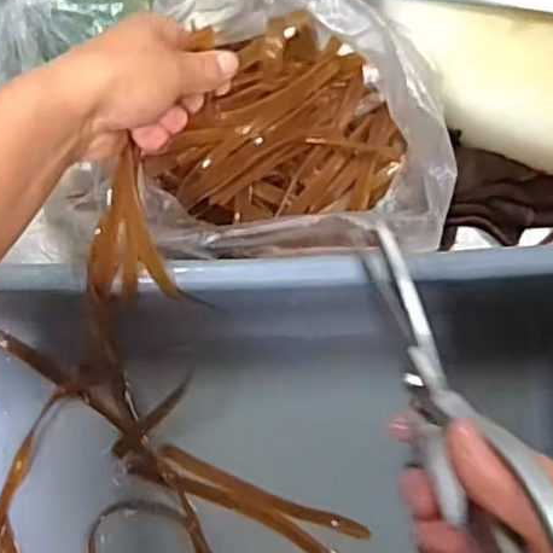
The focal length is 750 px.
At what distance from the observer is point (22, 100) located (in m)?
0.346

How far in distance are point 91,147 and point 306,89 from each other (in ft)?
0.687

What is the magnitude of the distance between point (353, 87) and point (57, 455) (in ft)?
1.184

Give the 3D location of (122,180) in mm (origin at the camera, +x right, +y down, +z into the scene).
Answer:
(-91, -56, 433)

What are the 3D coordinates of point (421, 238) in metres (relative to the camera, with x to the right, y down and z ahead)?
(0.091, -0.024, 0.494)

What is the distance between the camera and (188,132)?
0.554 metres

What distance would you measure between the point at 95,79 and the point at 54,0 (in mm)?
167

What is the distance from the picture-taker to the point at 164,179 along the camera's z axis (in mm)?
556

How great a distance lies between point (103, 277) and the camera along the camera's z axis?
455 millimetres

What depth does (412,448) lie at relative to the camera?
0.374 m

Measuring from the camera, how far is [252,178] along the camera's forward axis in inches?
21.75

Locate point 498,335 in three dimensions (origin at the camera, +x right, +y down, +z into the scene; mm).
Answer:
(164, 44, 583)

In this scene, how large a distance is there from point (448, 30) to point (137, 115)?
0.274 meters

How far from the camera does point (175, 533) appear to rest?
0.577 metres

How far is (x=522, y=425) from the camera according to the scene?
579mm

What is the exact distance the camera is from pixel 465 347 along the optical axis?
600 mm

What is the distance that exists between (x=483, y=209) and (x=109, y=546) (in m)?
0.390
